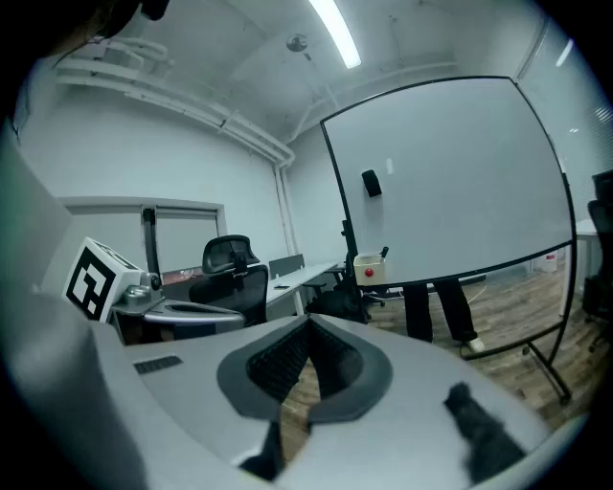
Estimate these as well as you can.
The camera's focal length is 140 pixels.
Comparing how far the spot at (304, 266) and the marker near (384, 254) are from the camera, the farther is the spot at (304, 266).
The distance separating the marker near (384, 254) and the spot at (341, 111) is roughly 74cm.
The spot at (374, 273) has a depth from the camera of 49cm.
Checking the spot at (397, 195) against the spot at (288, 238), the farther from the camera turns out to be the spot at (288, 238).
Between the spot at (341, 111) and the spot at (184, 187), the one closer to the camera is the spot at (341, 111).
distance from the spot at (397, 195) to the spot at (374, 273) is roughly 32cm
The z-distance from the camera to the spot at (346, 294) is 134cm.
